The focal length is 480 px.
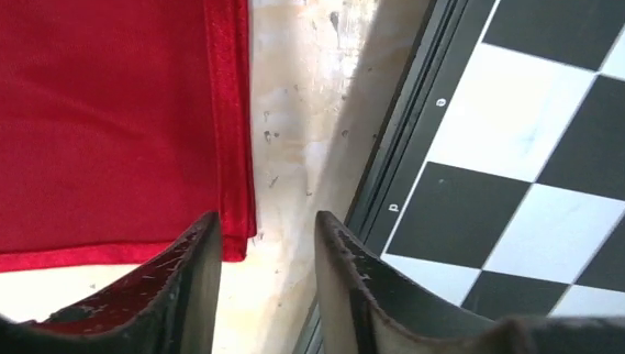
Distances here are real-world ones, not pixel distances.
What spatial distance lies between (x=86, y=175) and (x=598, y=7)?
0.506 feet

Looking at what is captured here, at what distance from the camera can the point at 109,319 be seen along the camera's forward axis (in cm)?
6.8

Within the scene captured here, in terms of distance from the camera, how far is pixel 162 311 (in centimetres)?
7.5

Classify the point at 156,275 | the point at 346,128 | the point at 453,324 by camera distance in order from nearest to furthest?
the point at 453,324 → the point at 156,275 → the point at 346,128

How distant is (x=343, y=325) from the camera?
9.3cm

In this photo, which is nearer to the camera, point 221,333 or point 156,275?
point 156,275

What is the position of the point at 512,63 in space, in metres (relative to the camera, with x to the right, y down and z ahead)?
(0.052, -0.030, 0.126)

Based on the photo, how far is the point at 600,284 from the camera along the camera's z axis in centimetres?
17.6

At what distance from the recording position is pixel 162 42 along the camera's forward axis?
131 mm

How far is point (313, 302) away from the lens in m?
0.186

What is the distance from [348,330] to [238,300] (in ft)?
0.364

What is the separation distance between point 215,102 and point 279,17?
0.032 meters

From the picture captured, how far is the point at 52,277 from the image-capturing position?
0.173m

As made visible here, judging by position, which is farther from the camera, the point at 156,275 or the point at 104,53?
the point at 104,53

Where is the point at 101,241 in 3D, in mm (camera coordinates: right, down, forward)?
(-75, 23, 165)

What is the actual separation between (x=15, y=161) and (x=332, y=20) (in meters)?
0.109

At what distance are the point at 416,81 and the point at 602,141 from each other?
2.41 inches

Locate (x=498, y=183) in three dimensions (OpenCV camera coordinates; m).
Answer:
(0.055, 0.002, 0.147)

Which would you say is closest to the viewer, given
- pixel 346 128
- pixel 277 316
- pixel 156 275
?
pixel 156 275

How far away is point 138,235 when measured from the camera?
0.165 m

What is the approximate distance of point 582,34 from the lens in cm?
12.4

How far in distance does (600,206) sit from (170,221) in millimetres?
141

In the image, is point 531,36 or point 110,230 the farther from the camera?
point 110,230
